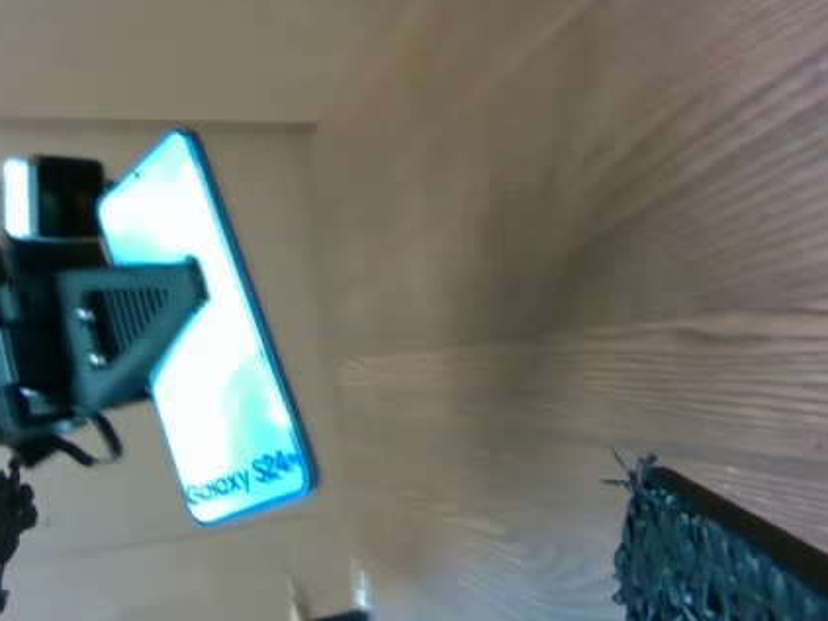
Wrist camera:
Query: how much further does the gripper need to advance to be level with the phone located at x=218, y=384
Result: Roughly 5.5 inches
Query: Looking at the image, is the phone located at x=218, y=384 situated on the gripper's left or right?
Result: Left
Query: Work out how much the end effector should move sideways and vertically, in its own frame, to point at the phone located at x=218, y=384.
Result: Left 1.8 inches and down 3.1 inches
